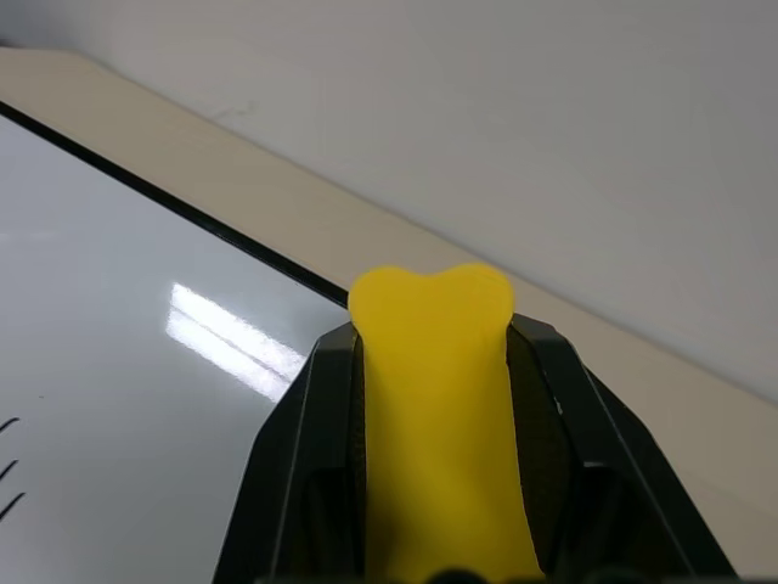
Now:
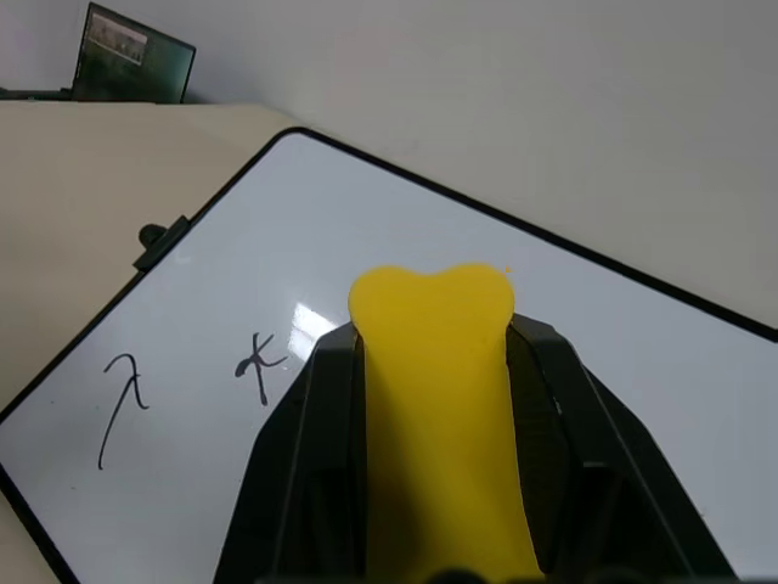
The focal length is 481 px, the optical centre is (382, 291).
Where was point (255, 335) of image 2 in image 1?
out of view
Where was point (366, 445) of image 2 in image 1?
on the gripper
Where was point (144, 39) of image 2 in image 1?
out of view
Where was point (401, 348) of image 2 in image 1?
moved
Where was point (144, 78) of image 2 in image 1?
out of view
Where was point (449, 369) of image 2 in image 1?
moved
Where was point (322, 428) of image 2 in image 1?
on the gripper
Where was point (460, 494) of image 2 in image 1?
moved
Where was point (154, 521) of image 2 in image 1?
out of view
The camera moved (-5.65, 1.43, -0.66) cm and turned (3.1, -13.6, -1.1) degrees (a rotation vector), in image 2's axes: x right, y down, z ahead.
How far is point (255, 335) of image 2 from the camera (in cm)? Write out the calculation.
Same point in image 1: out of view, so can't triangulate
Depth ≈ 19.2 cm
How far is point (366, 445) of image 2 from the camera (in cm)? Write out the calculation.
Same point in image 1: it moves with the camera, so can't triangulate
Depth ≈ 8.3 cm
